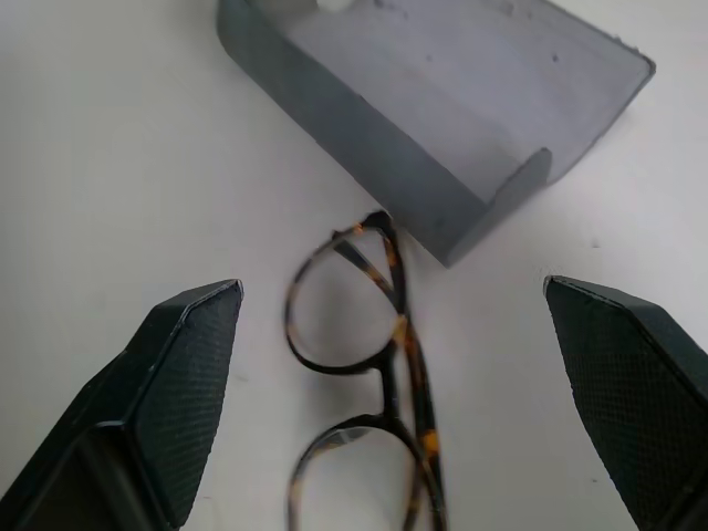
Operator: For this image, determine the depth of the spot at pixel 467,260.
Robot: 15.6 cm
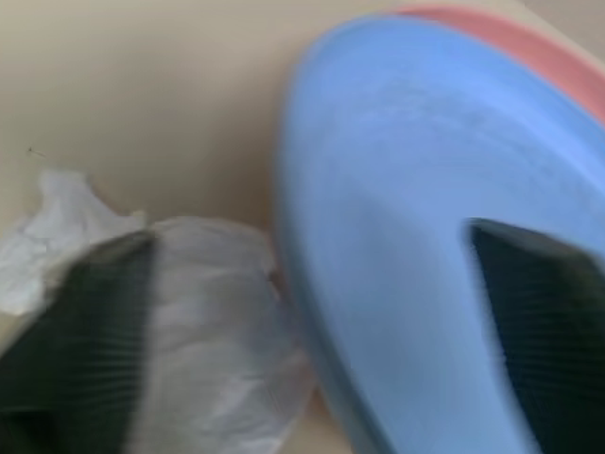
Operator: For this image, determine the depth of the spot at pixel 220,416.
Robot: 10.3 cm
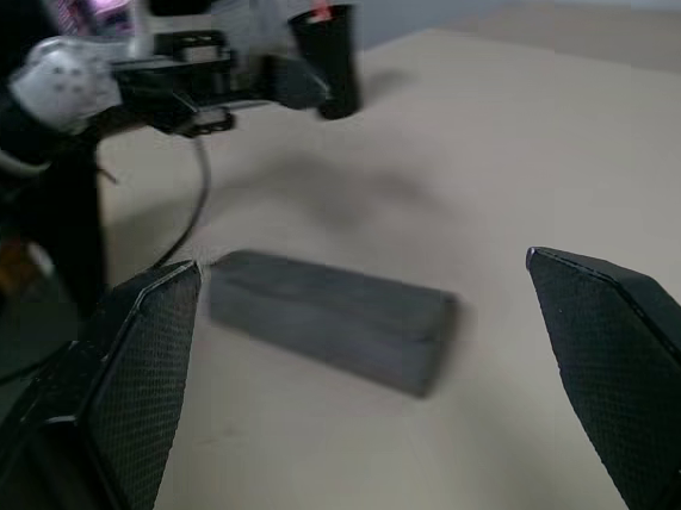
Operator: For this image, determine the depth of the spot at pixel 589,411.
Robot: 8.2 cm
